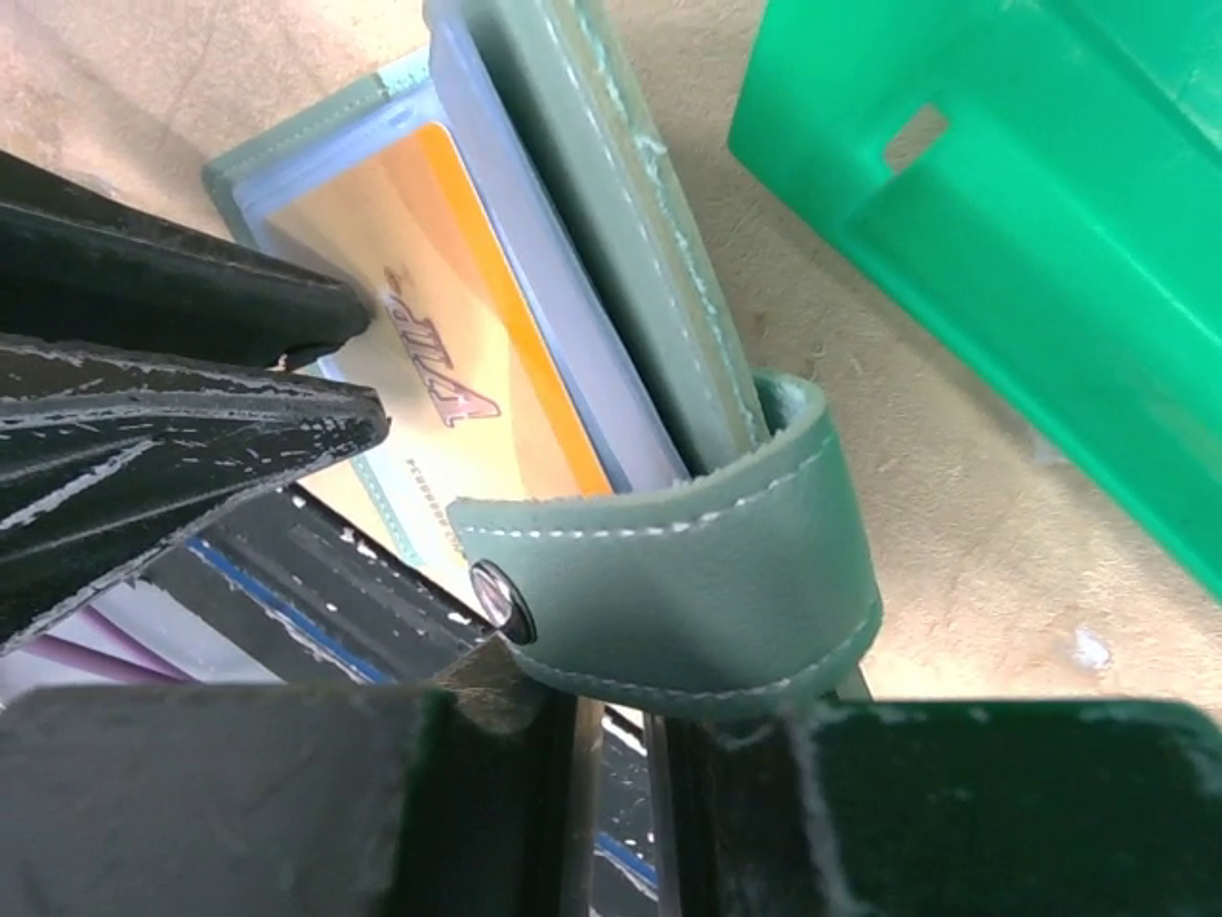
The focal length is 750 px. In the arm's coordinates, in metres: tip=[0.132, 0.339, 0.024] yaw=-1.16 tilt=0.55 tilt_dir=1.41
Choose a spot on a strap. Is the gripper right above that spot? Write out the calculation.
Strap: at (669, 575)
Where the gripper would land: (648, 522)
Gap right in the image: about 0.036 m
Gap up in the image: about 0.058 m (measured in the arm's xy plane; from this camera angle, the point appears below the landing spot)
Image right, in the arm's axes = (cos(yaw), sin(yaw)) = (cos(-1.16), sin(-1.16)) = (0.399, -0.917)
Image up, in the arm's axes = (-sin(yaw), cos(yaw)) = (0.917, 0.399)
Move = gap right * image right + gap up * image up = 0.036 * (0.399, -0.917) + 0.058 * (0.917, 0.399) = (0.068, -0.010) m
New position = tip + move = (0.132, 0.339) + (0.068, -0.010) = (0.200, 0.329) m
Length of the move = sqrt(0.068^2 + (-0.010)^2) = 0.069 m
Lined up (within 0.02 m)? 0.069 >= 0.02, so no
